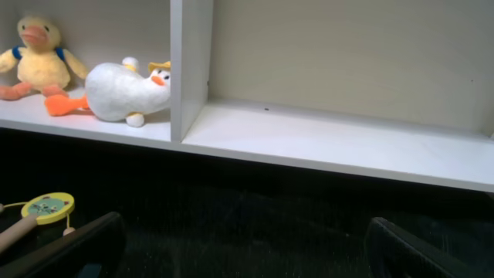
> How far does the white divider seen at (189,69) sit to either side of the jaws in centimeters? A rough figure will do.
Left 9 cm
